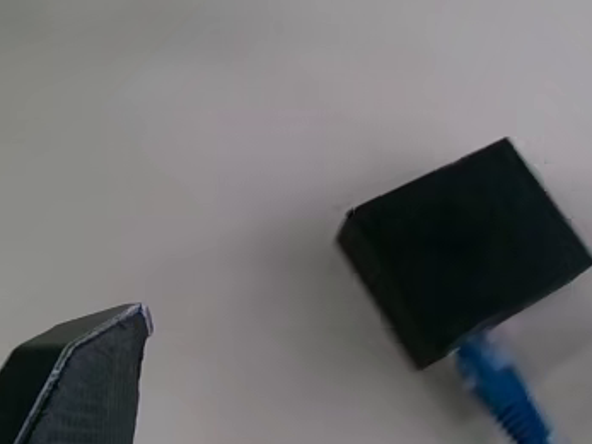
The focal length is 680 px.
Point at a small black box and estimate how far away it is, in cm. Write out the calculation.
Location: (456, 250)
Opposite edges: (421, 176), (506, 319)
Size in pixels = √((506 − 421)² + (319 − 176)²) = 166 px
Physical size ≈ 4.6 cm
Depth = focal length × physical size / size in pixels = 680 × 4.6 / 166 = 18.8 cm
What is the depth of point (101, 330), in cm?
8.3
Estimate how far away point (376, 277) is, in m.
0.185
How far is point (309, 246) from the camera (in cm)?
19.7
